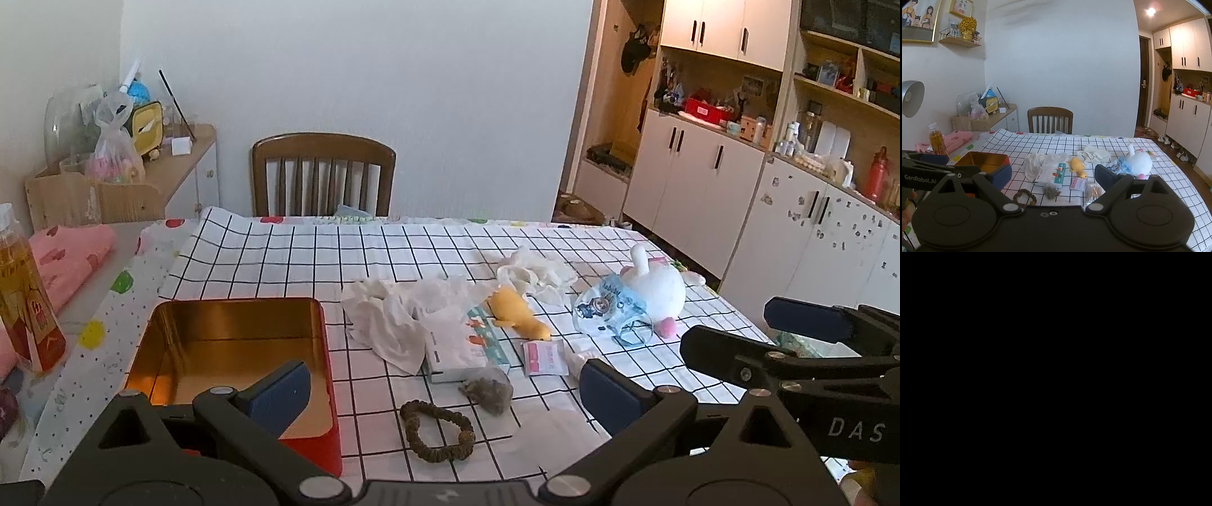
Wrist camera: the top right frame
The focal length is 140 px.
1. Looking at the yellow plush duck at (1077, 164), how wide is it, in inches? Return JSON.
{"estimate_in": 2.0}
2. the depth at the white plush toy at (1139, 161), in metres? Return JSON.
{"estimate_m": 0.413}
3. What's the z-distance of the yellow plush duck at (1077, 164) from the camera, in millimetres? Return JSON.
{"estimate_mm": 488}
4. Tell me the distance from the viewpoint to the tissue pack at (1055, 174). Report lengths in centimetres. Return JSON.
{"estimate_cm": 45.0}
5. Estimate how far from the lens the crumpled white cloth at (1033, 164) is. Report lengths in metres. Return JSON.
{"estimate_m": 0.503}
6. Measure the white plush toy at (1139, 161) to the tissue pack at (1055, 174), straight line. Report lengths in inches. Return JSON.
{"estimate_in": 11.2}
